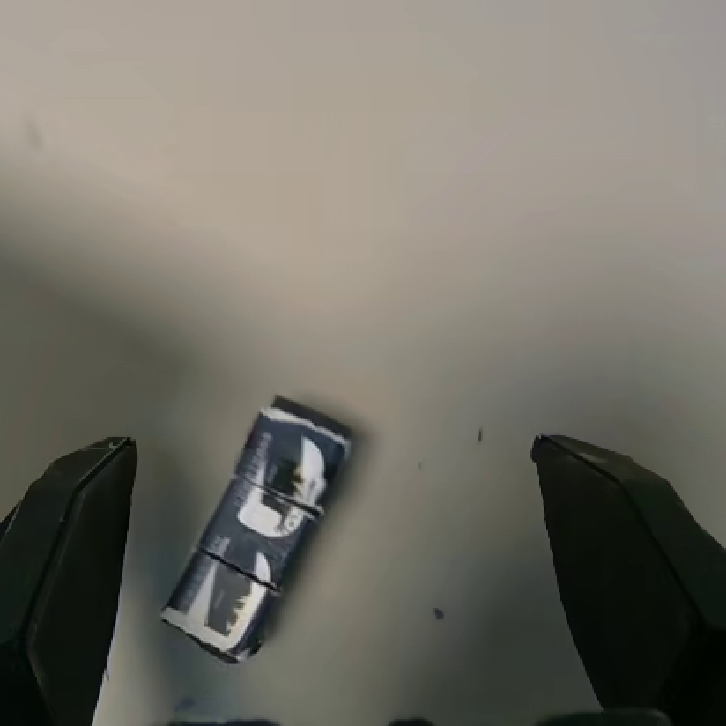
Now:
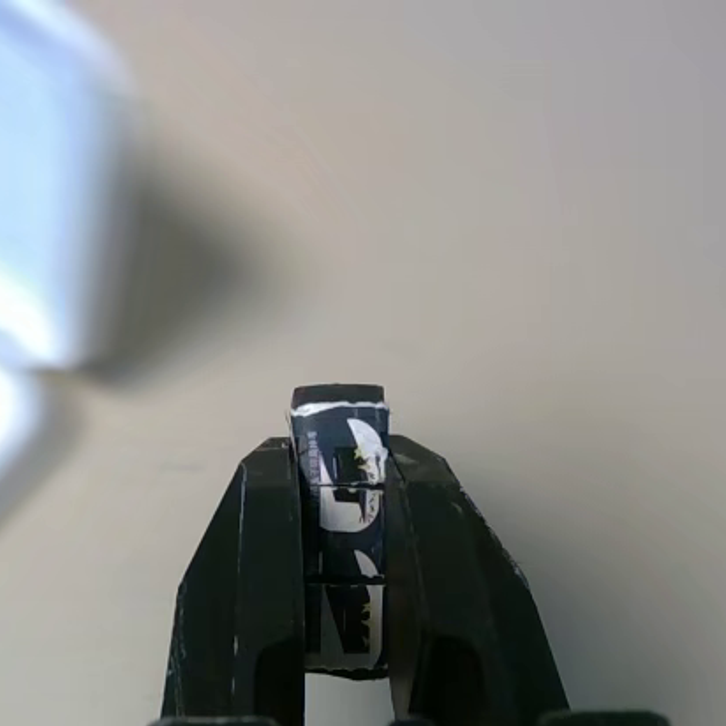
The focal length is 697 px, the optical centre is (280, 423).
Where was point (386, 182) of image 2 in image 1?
[401, 181]
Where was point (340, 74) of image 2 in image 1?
[296, 26]
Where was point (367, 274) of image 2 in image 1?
[403, 335]
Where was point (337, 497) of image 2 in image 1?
moved
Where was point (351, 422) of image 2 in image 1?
moved
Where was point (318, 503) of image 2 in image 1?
moved
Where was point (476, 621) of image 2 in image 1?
on the gripper
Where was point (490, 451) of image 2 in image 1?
hidden
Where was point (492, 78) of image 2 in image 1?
out of view
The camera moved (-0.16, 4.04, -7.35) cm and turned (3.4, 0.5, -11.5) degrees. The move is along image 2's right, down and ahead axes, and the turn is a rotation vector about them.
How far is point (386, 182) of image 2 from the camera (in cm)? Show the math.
Match in image 1: (401, 181)
Lens distortion: small
Corrected for the turn = (401, 181) rotated by (-3.4, -0.5, 11.5) degrees = (434, 254)
Disparity in y = 254 - 182 = 72 px
Pixels from centre = 254 - 423 = -169 px
Depth = (focal length * move down - pixels from centre * move ahead) / disparity = (697 * 4.04 - (-169) * (-7.35)) / 72 = (2815.88 - 1242.15) / 72 = 1573.73 / 72 = 21.9 cm
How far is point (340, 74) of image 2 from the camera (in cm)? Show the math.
Match in image 1: (296, 26)
Lens distortion: small
Corrected for the turn = (296, 26) rotated by (-3.4, -0.5, 11.5) degrees = (362, 89)
Disparity in x = 362 - 340 = 22 px
Pixels from centre = 362 - 280 = 82 px
Depth = (focal length * move right - pixels from centre * move ahead) / disparity = (697 * (-0.16) - 82 * (-7.35)) / 22 = (-111.52 - (-602.7)) / 22 = 491.18 / 22 = 22.3 cm
